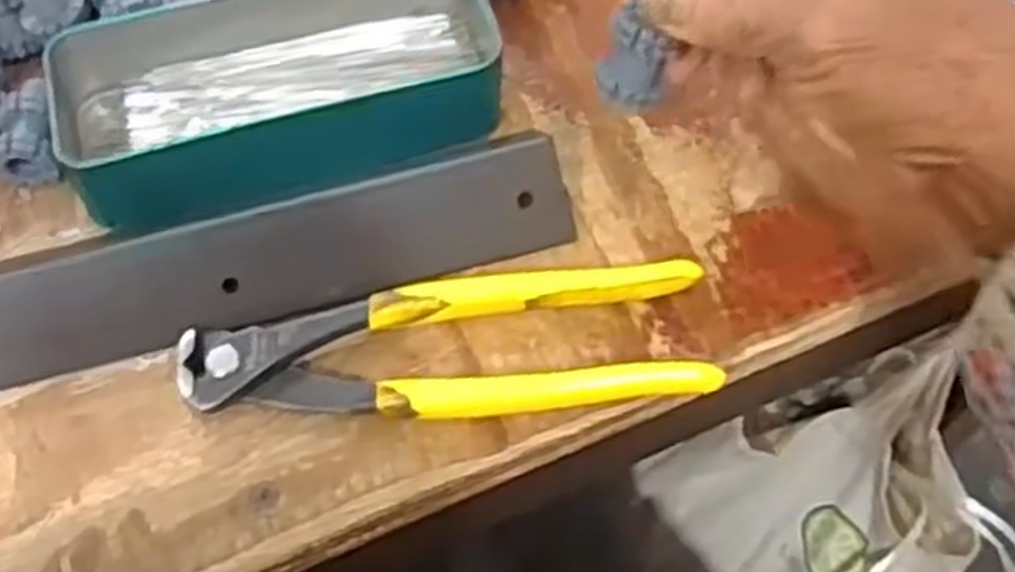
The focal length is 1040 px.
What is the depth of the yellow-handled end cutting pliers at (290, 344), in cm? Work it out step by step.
Edges: (176, 378), (703, 268)
Real size across the line of sight: about 17.1 cm
Size in the image = sqrt((703 - 176)^2 + (378 - 268)^2) = 538 px
Depth = focal length * real size / size in the image = 1040 * 17.1 / 538 = 33.1 cm
